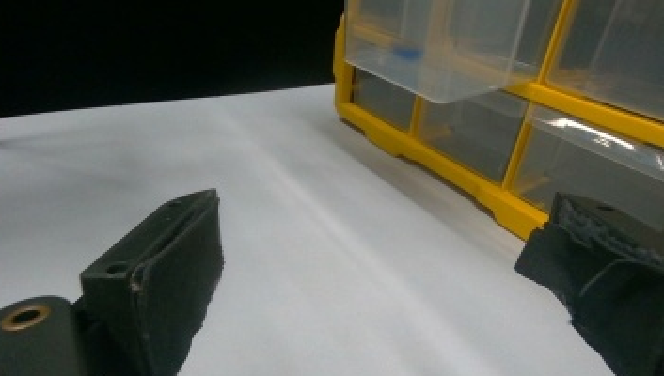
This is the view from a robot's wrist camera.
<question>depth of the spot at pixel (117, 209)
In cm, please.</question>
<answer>Close to 34 cm.</answer>
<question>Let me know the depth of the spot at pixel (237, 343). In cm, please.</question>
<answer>Its depth is about 23 cm.</answer>
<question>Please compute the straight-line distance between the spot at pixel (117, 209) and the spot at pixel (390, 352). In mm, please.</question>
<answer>245 mm</answer>
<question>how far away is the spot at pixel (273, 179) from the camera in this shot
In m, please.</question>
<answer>Approximately 0.39 m.</answer>
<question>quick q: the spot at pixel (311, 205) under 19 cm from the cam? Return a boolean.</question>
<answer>false</answer>
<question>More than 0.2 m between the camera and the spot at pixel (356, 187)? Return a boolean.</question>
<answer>true</answer>
